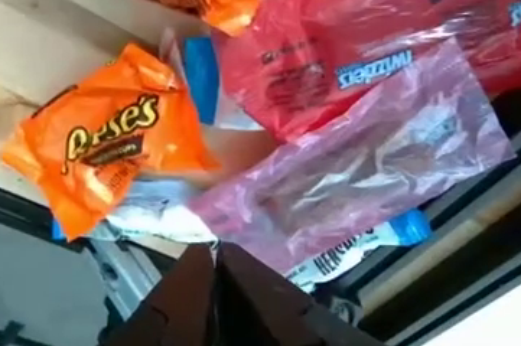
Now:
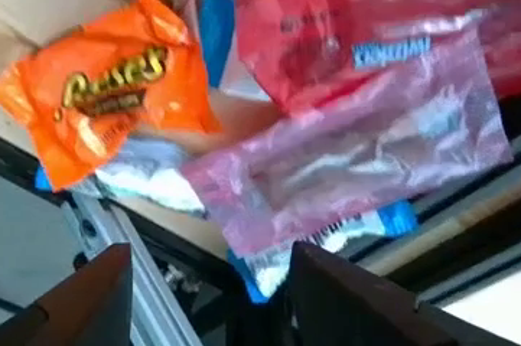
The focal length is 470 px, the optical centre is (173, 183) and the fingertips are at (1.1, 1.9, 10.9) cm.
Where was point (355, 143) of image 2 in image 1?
[354, 160]
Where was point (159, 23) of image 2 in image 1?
[147, 73]
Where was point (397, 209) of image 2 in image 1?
[409, 218]
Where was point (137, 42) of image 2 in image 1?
[129, 93]
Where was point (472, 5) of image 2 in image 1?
[447, 14]
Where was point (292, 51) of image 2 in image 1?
[276, 81]
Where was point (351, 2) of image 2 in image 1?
[327, 28]
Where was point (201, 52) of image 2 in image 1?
[189, 94]
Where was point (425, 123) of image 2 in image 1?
[420, 131]
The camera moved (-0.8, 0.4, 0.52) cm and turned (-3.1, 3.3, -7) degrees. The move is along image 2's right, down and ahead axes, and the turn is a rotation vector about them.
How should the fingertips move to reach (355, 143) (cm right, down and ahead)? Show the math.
In image 1: (354, 160)
Lens distortion: small
Corrected for the turn = (354, 160) rotated by (3.1, -3.3, 7) degrees = (327, 155)
Parallax in x = 327 - 355 = -28 px
Pixels from centre = 327 - 173 = 154 px
Depth = (focal length * move right - pixels from centre * move ahead) / parallax = (470 * (-0.8) - 154 * 0.52) / (-28) = (-376 - 80.08) / (-28) = -456.08 / (-28) = 16.3 cm
Right of the camera = (x - centre x) * depth / focal length = (355 - 173) * 16.3 / 470 = 6.3 cm
Down from the camera = (y - centre y) * depth / focal length = (143 - 183) * 16.3 / 470 = -1.4 cm
Offset = (right, down, depth) - fingertips = (6.3, -1.4, 16.3) - (1.1, 1.9, 10.9) = (5.2, -3.3, 5.4) cm
Between the fingers? no
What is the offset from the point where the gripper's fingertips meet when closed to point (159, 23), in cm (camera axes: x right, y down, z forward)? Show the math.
In image 1: (147, 73)
Lens distortion: small
Corrected for the turn = (147, 73) rotated by (3.1, -3.3, 7) degrees = (135, 41)
Parallax in x = 135 - 159 = -24 px
Pixels from centre = 135 - 173 = -38 px
Depth = (focal length * move right - pixels from centre * move ahead) / parallax = (470 * (-0.8) - (-38) * 0.52) / (-24) = (-376 - (-19.76)) / (-24) = -356.24 / (-24) = 14.8 cm
Right of the camera = (x - centre x) * depth / focal length = (159 - 173) * 14.8 / 470 = -0.4 cm
Down from the camera = (y - centre y) * depth / focal length = (23 - 183) * 14.8 / 470 = -5.0 cm
Offset = (right, down, depth) - fingertips = (-0.4, -5.0, 14.8) - (1.1, 1.9, 10.9) = (-1.5, -6.9, 3.9) cm
Between the fingers? no
